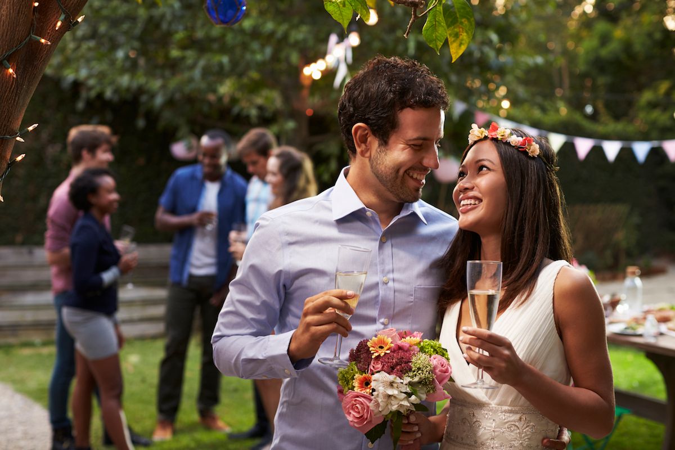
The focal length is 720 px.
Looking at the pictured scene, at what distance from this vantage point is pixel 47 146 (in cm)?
983

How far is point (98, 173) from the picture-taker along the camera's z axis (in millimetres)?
4652

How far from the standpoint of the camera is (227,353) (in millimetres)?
2184

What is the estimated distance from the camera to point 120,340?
495 centimetres

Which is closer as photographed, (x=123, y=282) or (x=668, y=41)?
(x=123, y=282)

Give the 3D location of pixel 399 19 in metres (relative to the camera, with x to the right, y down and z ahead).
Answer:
(0.61, -2.01, 7.02)

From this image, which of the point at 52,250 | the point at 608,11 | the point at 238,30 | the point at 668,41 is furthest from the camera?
the point at 608,11

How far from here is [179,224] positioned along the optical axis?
5750 millimetres

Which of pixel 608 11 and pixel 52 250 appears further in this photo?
pixel 608 11

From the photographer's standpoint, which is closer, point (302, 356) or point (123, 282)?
point (302, 356)

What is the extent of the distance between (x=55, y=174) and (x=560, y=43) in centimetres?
1776

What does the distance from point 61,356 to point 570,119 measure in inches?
523

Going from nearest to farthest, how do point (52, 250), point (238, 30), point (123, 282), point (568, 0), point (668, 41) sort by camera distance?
point (52, 250), point (238, 30), point (123, 282), point (668, 41), point (568, 0)

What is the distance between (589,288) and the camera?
2.13 metres

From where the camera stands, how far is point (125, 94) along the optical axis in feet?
28.8

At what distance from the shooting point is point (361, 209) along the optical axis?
2320mm

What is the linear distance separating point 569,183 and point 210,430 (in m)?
11.5

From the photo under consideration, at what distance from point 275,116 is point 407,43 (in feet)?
14.9

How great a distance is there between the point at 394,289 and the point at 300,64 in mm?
5718

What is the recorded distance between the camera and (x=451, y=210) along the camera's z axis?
12.4 metres

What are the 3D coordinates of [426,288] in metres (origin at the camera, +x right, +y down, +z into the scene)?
(0.29, 0.20, 2.32)

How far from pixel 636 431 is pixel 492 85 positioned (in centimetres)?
386

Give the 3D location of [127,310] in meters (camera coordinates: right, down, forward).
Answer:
(-2.80, 1.14, 9.59)
